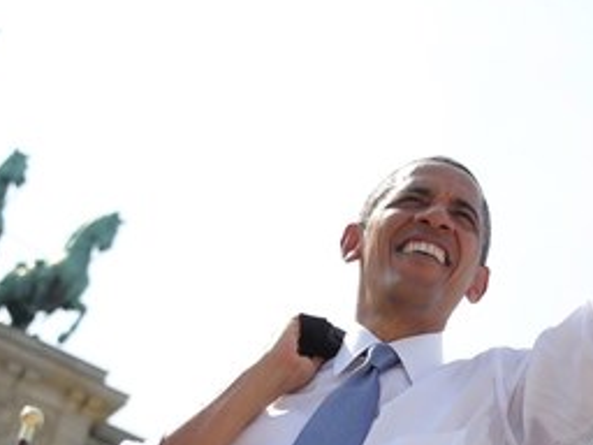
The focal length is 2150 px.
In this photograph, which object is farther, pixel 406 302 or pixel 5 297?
pixel 5 297

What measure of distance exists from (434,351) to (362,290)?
0.17 meters

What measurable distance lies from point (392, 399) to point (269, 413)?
0.66 feet

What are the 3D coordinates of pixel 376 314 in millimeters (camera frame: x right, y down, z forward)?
(102, 116, 2734)

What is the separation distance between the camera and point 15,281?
19621 mm

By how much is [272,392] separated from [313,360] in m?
0.08

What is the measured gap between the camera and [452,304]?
8.91 ft

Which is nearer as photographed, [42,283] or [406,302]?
[406,302]

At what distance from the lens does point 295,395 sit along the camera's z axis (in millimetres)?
2718

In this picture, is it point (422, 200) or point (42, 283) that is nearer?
point (422, 200)

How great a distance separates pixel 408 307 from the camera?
2700 mm

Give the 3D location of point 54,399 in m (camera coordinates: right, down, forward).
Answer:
(-2.06, 1.51, 18.32)

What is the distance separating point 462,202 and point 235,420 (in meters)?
0.41

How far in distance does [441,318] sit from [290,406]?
22cm

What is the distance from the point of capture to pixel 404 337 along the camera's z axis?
8.88 feet

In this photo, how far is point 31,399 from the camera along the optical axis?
18242 millimetres

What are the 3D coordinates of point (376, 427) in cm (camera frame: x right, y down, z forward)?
(9, 24, 250)

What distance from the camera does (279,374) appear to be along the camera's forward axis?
8.75 ft

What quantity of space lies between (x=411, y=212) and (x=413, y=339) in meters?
0.17

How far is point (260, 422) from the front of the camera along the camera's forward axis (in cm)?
268

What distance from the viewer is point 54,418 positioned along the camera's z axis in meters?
18.3
